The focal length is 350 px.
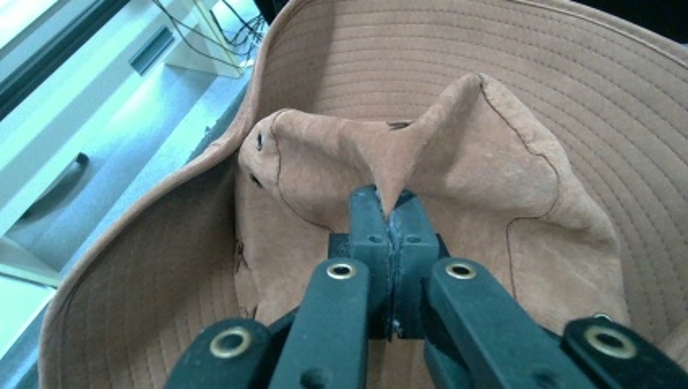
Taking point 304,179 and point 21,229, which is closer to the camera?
point 304,179

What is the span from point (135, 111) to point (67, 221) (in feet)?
2.104

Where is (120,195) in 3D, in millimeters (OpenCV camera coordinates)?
(-994, 2, 1558)

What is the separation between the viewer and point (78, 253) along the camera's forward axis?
4.750ft

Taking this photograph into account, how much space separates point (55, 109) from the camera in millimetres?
1168

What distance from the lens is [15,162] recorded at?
3.682ft

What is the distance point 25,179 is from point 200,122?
69.8cm

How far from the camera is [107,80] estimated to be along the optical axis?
49.88 inches

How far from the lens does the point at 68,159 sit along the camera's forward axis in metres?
1.257

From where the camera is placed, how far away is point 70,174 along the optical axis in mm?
1706

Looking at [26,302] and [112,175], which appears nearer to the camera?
[26,302]

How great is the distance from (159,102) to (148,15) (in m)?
0.599

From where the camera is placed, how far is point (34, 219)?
1.611 m

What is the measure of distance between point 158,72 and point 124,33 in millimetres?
766

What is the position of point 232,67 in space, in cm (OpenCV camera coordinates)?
(-54.5, -62.4, 171.7)

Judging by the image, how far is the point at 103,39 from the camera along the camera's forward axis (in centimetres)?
121.1

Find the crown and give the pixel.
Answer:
(455,153)

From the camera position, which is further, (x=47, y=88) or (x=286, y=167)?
(x=47, y=88)
